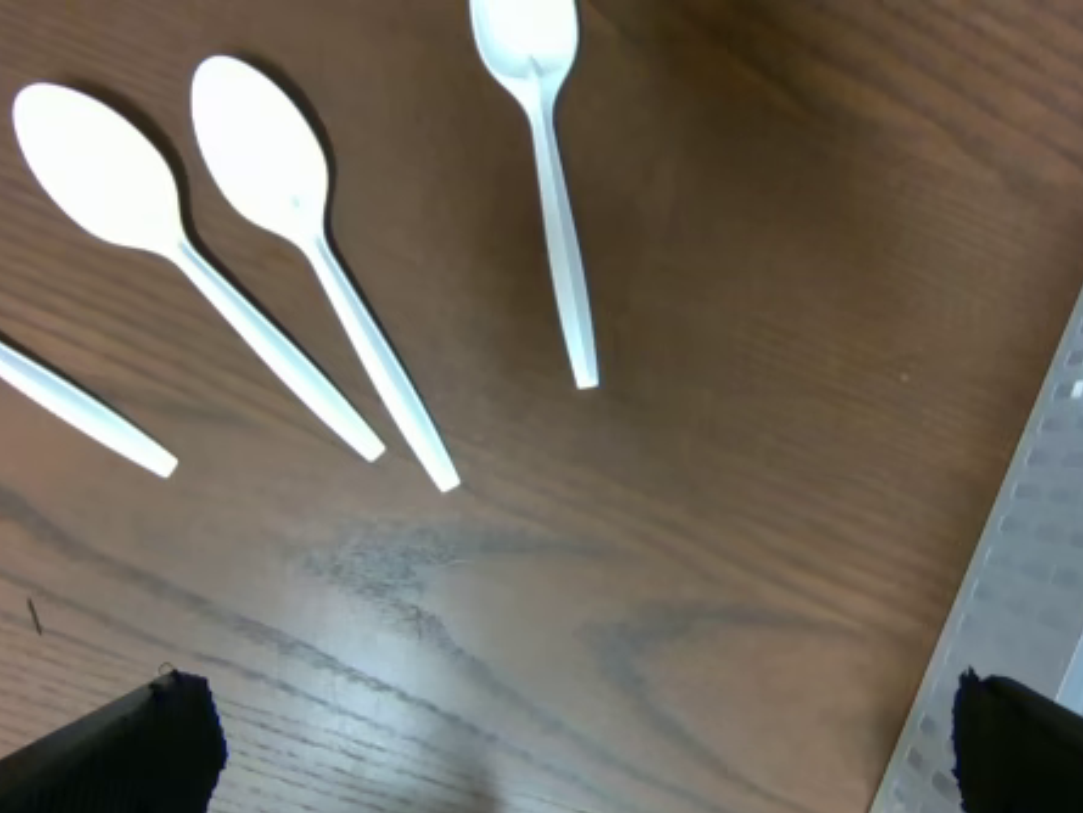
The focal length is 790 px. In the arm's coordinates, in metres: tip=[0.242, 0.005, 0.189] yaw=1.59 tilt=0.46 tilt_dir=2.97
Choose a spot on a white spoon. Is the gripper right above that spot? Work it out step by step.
White spoon: at (261, 147)
Going straight down, the gripper lands at: (524, 525)
Error right in the image ~ -0.093 m
Error up in the image ~ 0.134 m
Image right, in the arm's axes = (cos(yaw), sin(yaw)) = (cos(1.59), sin(1.59)) = (-0.019, 1.000)
Image up, in the arm's axes = (-sin(yaw), cos(yaw)) = (-1.000, -0.019)
Move = error right * image right + error up * image up = -0.093 * (-0.019, 1.000) + 0.134 * (-1.000, -0.019) = (-0.132, -0.096) m
New position = tip + move = (0.242, 0.005) + (-0.132, -0.096) = (0.110, -0.091) m
Length of the move = sqrt((-0.132)**2 + (-0.096)**2) = 0.163 m
Lined up (within 0.02 m)? 0.163 >= 0.02, so no
